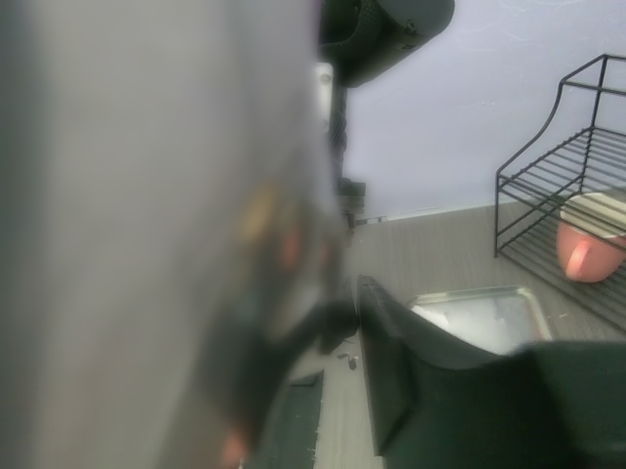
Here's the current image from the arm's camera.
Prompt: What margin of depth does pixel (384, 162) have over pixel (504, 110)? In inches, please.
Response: Roughly 4.0 inches

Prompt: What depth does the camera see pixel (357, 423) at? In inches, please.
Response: Roughly 19.5 inches

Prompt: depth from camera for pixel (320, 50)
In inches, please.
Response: Roughly 6.8 inches

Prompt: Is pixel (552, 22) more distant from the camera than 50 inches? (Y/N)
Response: N

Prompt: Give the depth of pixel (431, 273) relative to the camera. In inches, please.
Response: Roughly 24.9 inches

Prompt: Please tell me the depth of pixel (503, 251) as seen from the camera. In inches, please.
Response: Roughly 24.2 inches

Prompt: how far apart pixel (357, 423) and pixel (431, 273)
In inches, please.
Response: Roughly 10.5 inches

